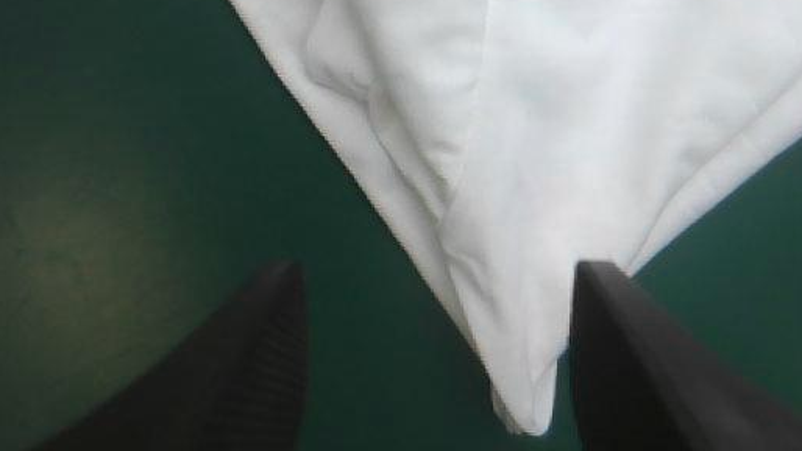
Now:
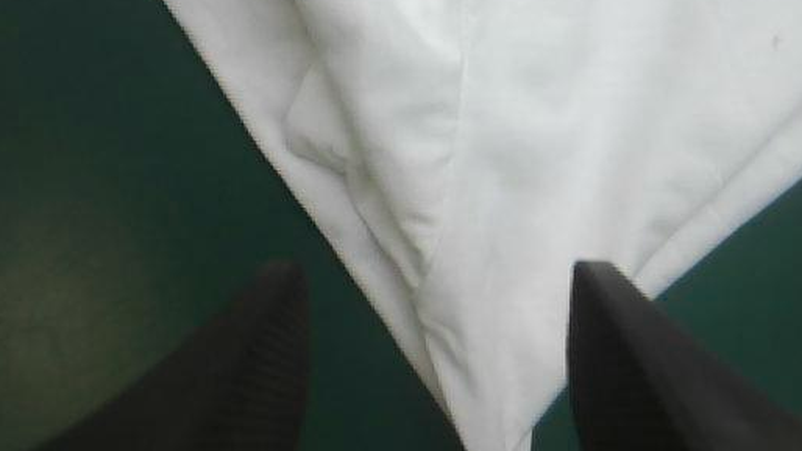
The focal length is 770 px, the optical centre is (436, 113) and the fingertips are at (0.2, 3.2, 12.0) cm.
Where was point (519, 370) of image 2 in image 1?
[545, 299]
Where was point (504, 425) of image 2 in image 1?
[529, 353]
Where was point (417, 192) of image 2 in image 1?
[441, 119]
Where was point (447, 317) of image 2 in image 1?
[471, 247]
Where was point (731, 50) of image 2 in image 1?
out of view
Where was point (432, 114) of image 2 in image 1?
[457, 38]
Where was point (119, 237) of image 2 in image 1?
[138, 168]
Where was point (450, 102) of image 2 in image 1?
[474, 25]
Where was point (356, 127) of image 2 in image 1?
[378, 52]
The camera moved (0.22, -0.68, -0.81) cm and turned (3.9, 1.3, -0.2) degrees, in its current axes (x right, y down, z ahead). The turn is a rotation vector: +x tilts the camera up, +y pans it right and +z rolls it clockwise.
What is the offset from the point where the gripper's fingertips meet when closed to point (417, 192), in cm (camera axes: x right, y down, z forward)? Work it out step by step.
In image 1: (441, 119)
Lens distortion: small
Without the rotation = (441, 119) rotated by (-3.9, -1.3, 0.2) degrees = (423, 172)
Parallax in y = 172 - 192 = -20 px
Pixels from centre = 172 - 113 = 59 px
Depth = (focal length · move down - pixels from centre · move ahead) / parallax = (770 · (-0.68) - 59 · (-0.81)) / (-20) = (-523.6 - (-47.79)) / (-20) = -475.81 / (-20) = 23.8 cm
Right of the camera = (x - centre x) · depth / focal length = (417 - 436) · 23.8 / 770 = -0.6 cm
Down from the camera = (y - centre y) · depth / focal length = (192 - 113) · 23.8 / 770 = 2.4 cm
Offset = (right, down, depth) - fingertips = (-0.6, 2.4, 23.8) - (0.2, 3.2, 12.0) = (-0.8, -0.8, 11.8) cm
Is that point where the fingertips would close? no
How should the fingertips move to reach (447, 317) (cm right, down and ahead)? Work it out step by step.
In image 1: (471, 247)
Lens distortion: small
Without the rotation = (471, 247) rotated by (-3.9, -1.3, 0.2) degrees = (453, 302)
Parallax in y = 302 - 317 = -15 px
Pixels from centre = 302 - 113 = 189 px
Depth = (focal length · move down - pixels from centre · move ahead) / parallax = (770 · (-0.68) - 189 · (-0.81)) / (-15) = (-523.6 - (-153.09)) / (-15) = -370.51 / (-15) = 24.7 cm
Right of the camera = (x - centre x) · depth / focal length = (447 - 436) · 24.7 / 770 = 0.4 cm
Down from the camera = (y - centre y) · depth / focal length = (317 - 113) · 24.7 / 770 = 6.5 cm
Offset = (right, down, depth) - fingertips = (0.4, 6.5, 24.7) - (0.2, 3.2, 12.0) = (0.2, 3.3, 12.7) cm
Is that point where the fingertips would close? no
